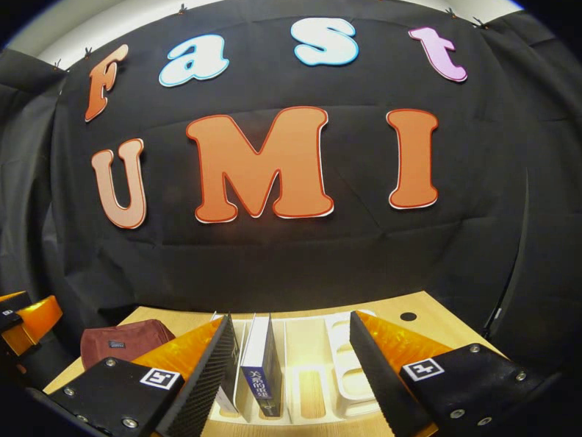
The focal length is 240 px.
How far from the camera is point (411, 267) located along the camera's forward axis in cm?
67.8

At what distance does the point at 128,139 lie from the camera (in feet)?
1.706

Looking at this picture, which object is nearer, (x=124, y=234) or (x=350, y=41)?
(x=350, y=41)

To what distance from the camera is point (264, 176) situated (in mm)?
560

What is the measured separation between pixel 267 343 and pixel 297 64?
2.264 ft

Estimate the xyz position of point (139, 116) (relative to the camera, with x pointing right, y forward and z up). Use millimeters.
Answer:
(-422, 502, 324)

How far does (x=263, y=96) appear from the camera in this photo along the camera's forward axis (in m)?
0.501

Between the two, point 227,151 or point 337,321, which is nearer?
point 337,321

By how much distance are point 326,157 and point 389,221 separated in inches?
10.36

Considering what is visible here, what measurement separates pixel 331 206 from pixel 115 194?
63.7cm

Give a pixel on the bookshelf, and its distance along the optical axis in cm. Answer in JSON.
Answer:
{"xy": [342, 369], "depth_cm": 30.3}

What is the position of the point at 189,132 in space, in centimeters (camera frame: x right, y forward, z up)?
(-25.4, 52.1, 24.8)

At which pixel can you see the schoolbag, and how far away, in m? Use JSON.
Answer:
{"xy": [122, 341], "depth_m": 0.419}

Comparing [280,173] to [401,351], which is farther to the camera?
[280,173]

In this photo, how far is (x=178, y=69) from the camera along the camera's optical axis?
46.8cm

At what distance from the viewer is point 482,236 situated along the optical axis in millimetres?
622

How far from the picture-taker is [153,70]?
0.460 m

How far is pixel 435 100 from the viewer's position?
490 millimetres

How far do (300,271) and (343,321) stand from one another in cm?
26.3
